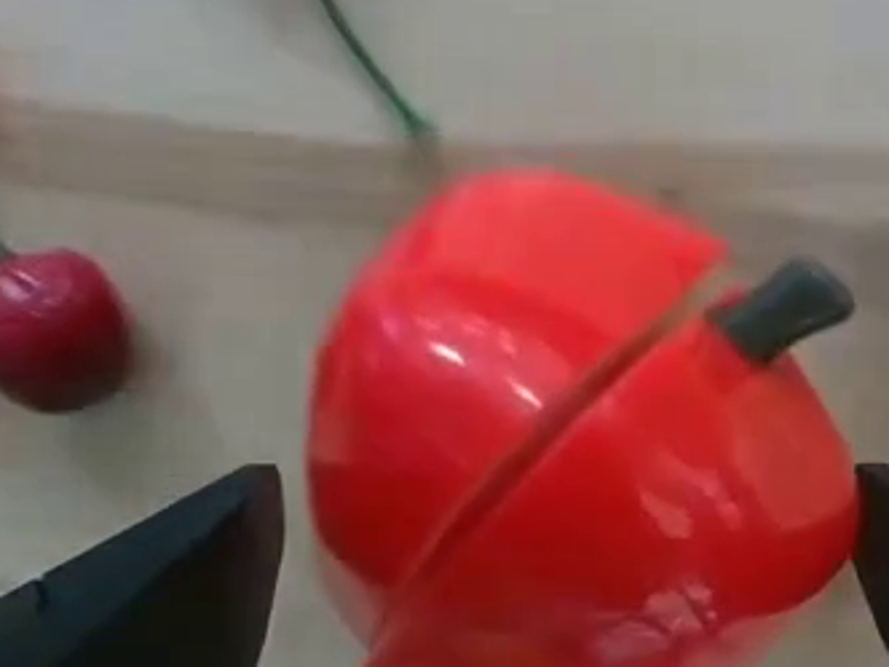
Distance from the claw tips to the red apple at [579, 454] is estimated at 3.2 cm.
